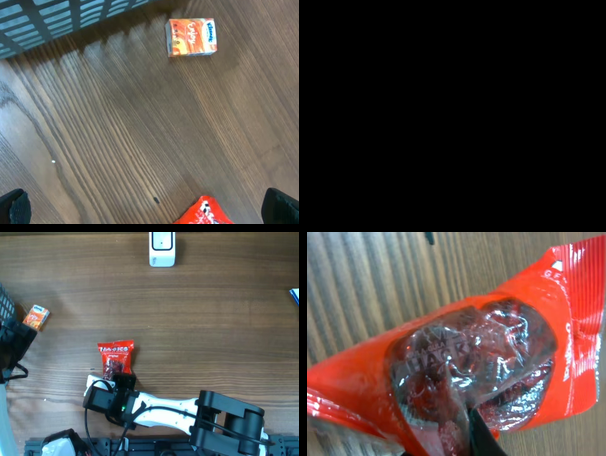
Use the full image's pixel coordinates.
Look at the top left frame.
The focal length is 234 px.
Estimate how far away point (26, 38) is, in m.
0.244
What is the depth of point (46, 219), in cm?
33.2
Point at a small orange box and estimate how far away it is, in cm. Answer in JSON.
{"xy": [190, 38], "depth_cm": 34.6}
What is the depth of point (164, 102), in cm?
36.8
